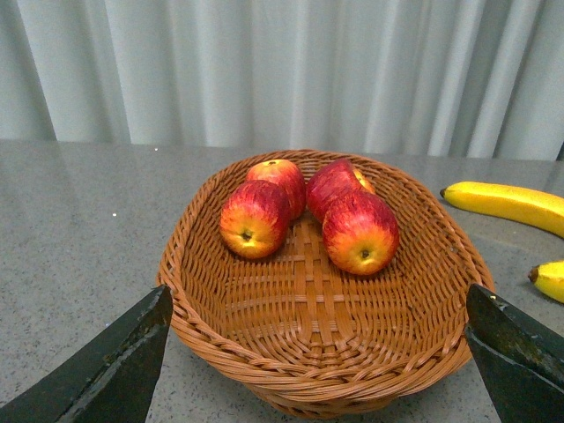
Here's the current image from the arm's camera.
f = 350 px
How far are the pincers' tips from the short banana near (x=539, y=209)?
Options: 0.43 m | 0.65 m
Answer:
0.43 m
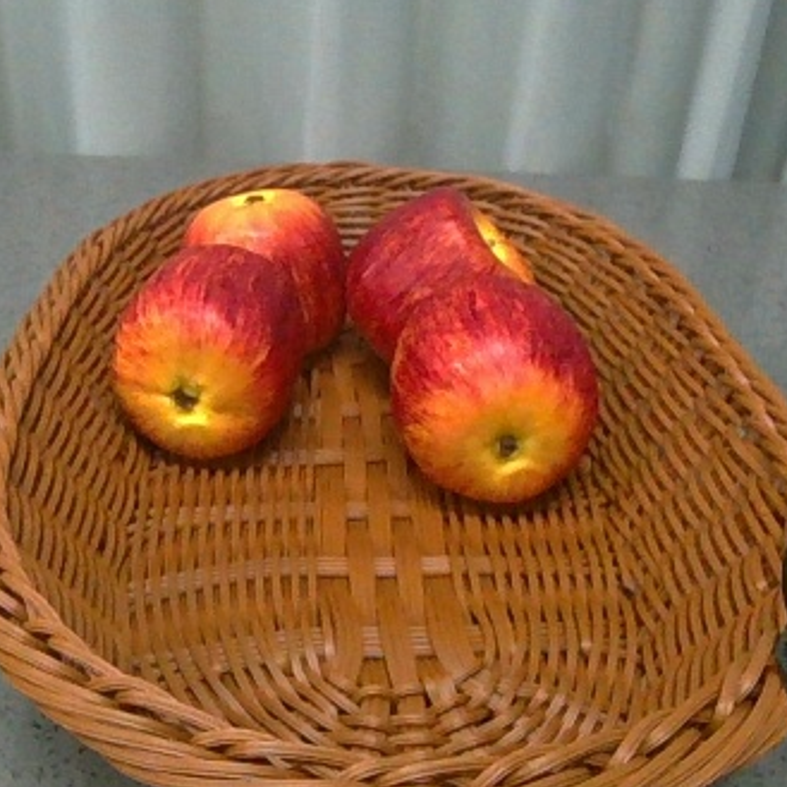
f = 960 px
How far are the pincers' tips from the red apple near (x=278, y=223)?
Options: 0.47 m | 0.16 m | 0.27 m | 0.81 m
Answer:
0.27 m
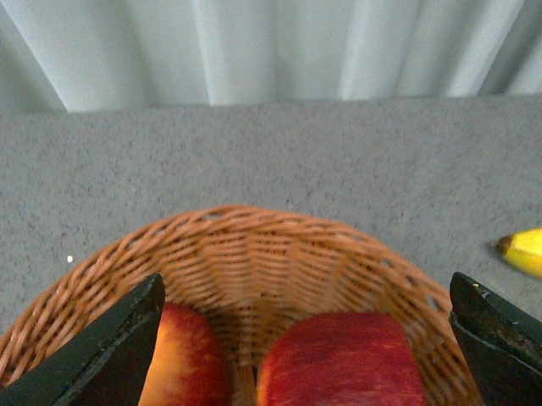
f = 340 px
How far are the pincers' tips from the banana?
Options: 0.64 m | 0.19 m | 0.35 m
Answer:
0.19 m
